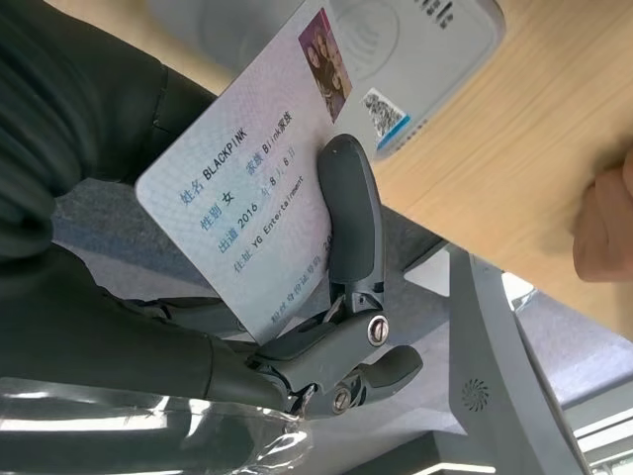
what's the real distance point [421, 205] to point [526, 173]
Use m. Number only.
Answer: 0.073
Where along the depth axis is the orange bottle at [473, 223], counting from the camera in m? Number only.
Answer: Not found.
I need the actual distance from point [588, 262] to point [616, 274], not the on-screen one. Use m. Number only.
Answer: 0.021
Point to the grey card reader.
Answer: [405, 58]
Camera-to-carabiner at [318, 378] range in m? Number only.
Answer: No carabiner in view.
